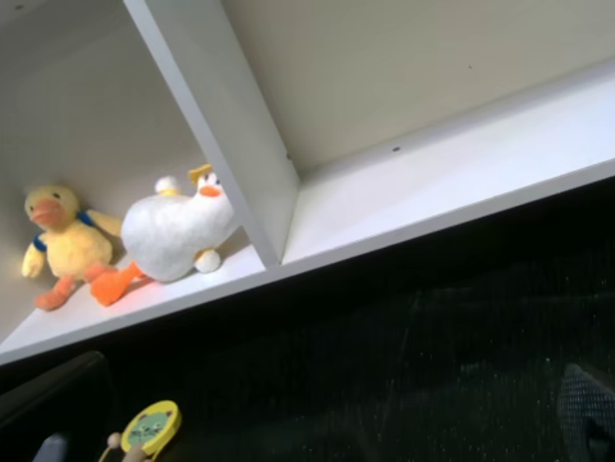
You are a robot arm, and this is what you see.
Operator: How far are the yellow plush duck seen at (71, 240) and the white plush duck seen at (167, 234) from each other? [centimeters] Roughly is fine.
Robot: 17 cm
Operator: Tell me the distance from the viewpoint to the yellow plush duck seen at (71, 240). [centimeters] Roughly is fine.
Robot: 45 cm
